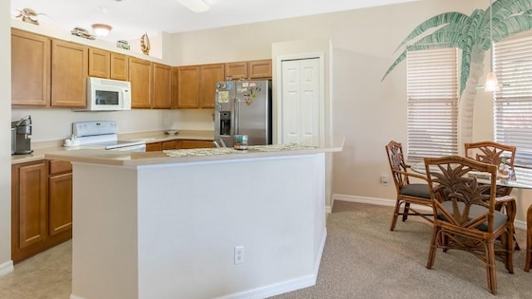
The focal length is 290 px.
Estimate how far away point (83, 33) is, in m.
3.791
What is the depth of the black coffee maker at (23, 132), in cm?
291.2
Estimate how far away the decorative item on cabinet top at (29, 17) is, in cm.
311.7
